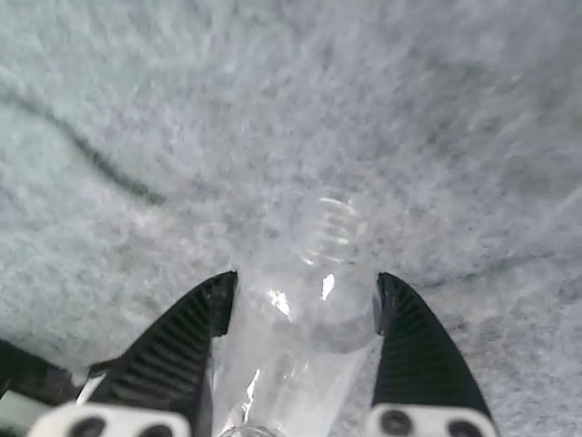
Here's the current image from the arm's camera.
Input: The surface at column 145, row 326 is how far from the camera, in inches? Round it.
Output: Roughly 8 in.
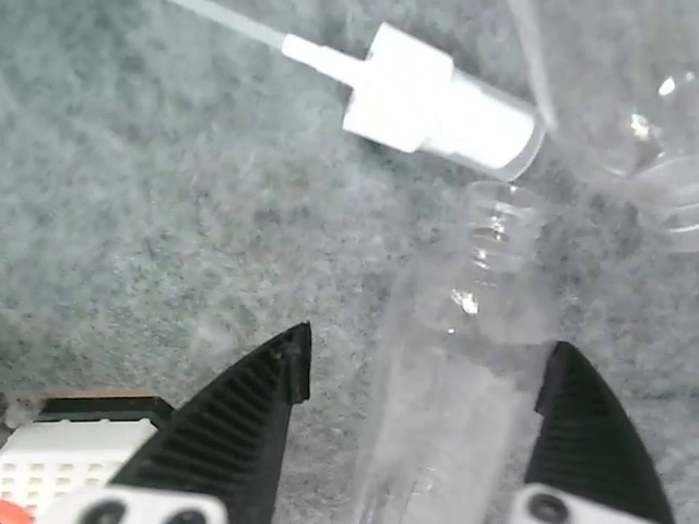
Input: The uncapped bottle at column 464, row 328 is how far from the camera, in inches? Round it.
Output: Roughly 6 in.
